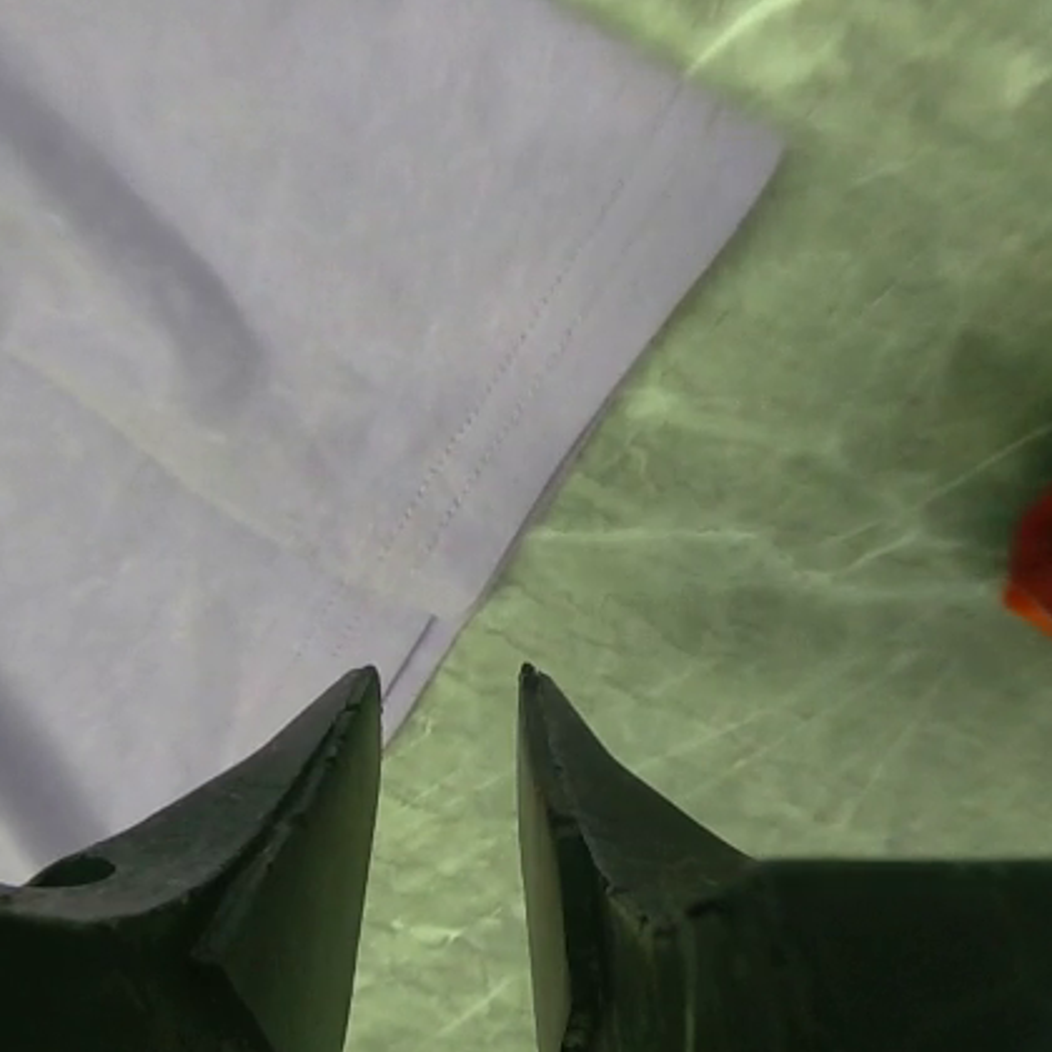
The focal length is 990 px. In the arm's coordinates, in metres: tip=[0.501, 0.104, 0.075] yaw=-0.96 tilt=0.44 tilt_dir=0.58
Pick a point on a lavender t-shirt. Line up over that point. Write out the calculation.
Lavender t-shirt: at (86, 379)
Going straight down, the gripper lands at: (453, 548)
Error right in the picture ≈ -0.068 m
Error up in the picture ≈ 0.035 m
Picture right, in the arm's axes = (cos(yaw), sin(yaw)) = (cos(-0.96), sin(-0.96)) = (0.574, -0.819)
Picture up, in the arm's axes = (-sin(yaw), cos(yaw)) = (0.819, 0.574)
Move = error right × picture right + error up × picture up = -0.068 × (0.574, -0.819) + 0.035 × (0.819, 0.574) = (-0.010, 0.076) m
New position = tip + move = (0.501, 0.104) + (-0.010, 0.076) = (0.491, 0.180) m
Length of the move = √((-0.010)² + 0.076²) = 0.077 m
Lined up before the move (within 0.02 m)? 0.077 ≥ 0.02, so no
